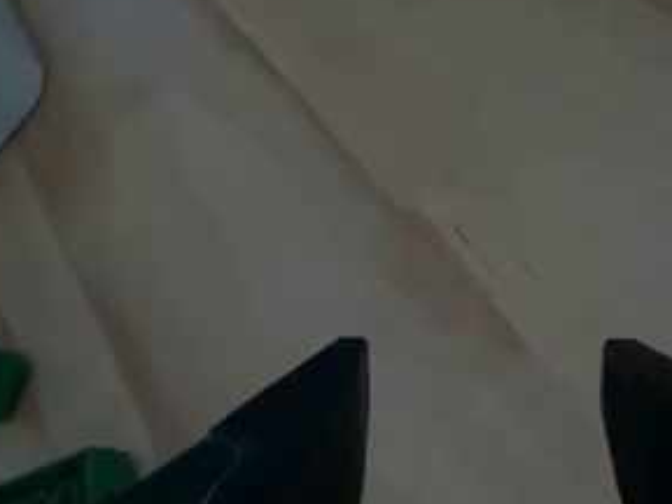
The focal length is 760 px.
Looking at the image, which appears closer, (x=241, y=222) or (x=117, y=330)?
(x=241, y=222)

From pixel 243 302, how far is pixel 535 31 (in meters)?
0.16

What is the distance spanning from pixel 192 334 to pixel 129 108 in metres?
0.14

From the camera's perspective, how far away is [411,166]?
28.6cm

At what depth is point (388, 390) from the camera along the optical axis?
26.3 cm

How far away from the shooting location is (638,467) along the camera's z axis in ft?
0.29

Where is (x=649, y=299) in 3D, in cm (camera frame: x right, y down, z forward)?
(9.6, 1.5, 22.1)

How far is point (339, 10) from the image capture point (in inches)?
13.14

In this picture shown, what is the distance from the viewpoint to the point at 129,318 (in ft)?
1.14

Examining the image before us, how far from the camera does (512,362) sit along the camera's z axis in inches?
9.47

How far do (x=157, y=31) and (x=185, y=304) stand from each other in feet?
0.52

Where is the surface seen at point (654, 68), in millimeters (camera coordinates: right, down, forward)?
(107, -61, 242)

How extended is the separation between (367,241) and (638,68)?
0.378ft

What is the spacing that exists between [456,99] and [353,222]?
0.202ft

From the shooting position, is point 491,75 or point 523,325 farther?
point 491,75

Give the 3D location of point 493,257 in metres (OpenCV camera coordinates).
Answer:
(0.054, 0.002, 0.255)

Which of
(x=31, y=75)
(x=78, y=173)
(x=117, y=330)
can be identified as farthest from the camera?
(x=31, y=75)

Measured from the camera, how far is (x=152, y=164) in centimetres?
37.3

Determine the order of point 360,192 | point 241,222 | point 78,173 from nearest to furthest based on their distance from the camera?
point 360,192
point 241,222
point 78,173

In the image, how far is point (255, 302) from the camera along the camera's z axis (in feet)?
1.02

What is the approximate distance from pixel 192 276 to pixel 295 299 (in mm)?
59

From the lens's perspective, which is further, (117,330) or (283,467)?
(117,330)

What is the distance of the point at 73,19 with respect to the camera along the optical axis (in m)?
0.46
